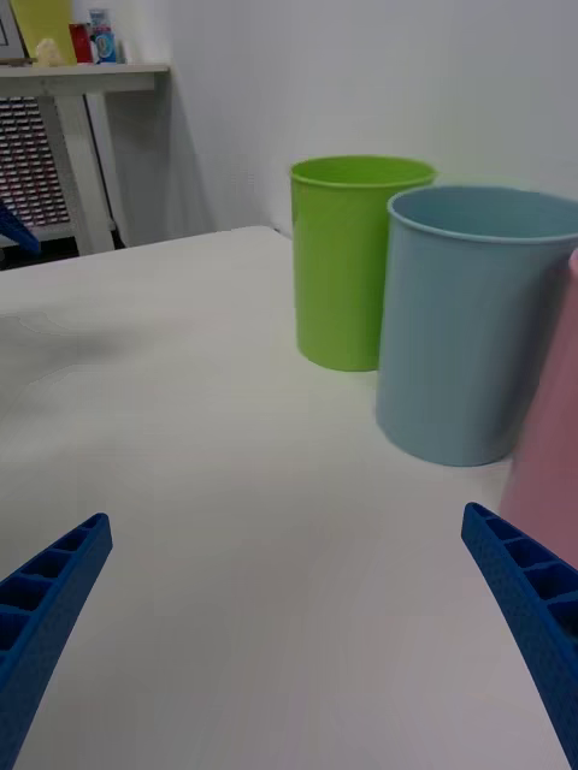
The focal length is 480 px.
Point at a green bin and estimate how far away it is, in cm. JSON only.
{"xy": [340, 220], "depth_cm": 47.8}
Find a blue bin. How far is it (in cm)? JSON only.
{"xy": [470, 308], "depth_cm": 35.7}
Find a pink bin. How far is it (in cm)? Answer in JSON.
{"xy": [542, 487], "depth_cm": 32.2}
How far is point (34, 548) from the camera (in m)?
0.391
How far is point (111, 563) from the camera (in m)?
0.378
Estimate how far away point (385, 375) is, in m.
0.461
